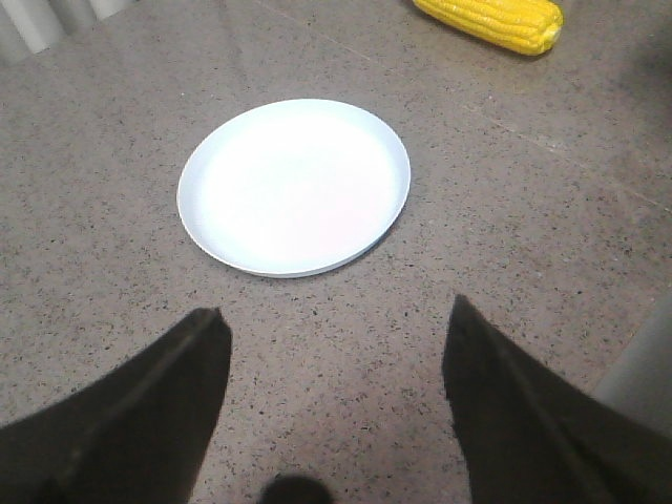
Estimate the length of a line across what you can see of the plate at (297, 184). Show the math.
Actual span ≈ 18.1 cm
Opposite edges: (179, 187), (408, 187)
Span in pixels = 408 − 179 = 229 px
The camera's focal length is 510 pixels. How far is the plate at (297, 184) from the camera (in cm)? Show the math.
Distance from the camera = focal length × actual span ÷ span in pixels = 510 × 18.1 ÷ 229 = 40.3 cm
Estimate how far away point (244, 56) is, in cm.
54.8
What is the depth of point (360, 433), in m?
0.301
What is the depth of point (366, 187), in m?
0.411
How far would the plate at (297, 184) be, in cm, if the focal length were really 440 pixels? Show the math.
Distance from the camera = focal length × actual span ÷ span in pixels = 440 × 18.1 ÷ 229 = 34.8 cm
